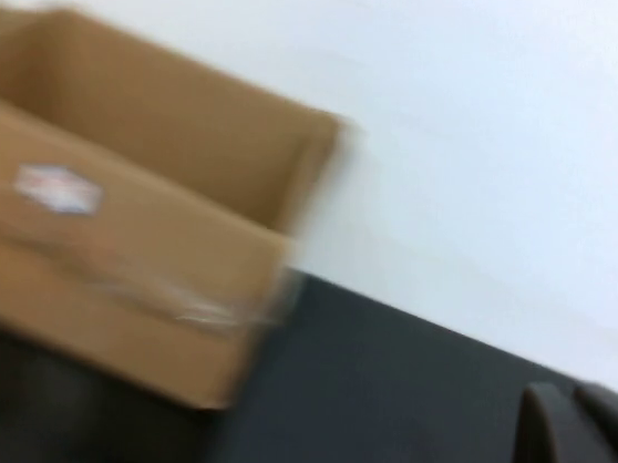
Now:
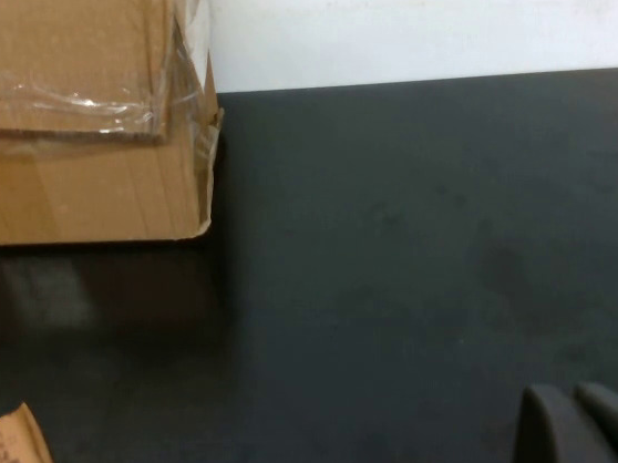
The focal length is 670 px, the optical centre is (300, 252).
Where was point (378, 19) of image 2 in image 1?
[435, 266]
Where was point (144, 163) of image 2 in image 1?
[196, 341]
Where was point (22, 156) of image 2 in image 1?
[100, 294]
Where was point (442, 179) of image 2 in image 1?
[435, 441]
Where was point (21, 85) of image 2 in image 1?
[128, 248]
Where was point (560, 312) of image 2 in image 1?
out of view
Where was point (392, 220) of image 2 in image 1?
out of view
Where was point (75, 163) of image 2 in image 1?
[140, 316]
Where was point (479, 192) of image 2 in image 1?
out of view
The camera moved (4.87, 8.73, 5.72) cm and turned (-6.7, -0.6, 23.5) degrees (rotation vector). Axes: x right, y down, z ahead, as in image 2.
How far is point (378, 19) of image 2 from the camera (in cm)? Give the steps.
Match in image 1: (435, 266)
Lens distortion: small
Without the rotation = (435, 266) rotated by (6.7, 0.6, -23.5) degrees = (422, 132)
Parallax in y = 132 − 19 = 113 px
Pixels from centre = 132 − 252 = -120 px
Depth = (focal length × move down − pixels from centre × move ahead) / parallax = (670 × 8.73 − (-120) × 5.72) / 113 = (5849.1 − (-686.4)) / 113 = 6535.5 / 113 = 57.8 cm
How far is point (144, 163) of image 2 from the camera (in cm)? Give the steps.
Match in image 1: (196, 341)
Lens distortion: small
Without the rotation = (196, 341) rotated by (6.7, 0.6, -23.5) degrees = (232, 296)
Parallax in y = 296 − 163 = 133 px
Pixels from centre = 296 − 252 = 44 px
Depth = (focal length × move down − pixels from centre × move ahead) / parallax = (670 × 8.73 − 44 × 5.72) / 133 = (5849.1 − 251.68) / 133 = 5597.42 / 133 = 42.1 cm
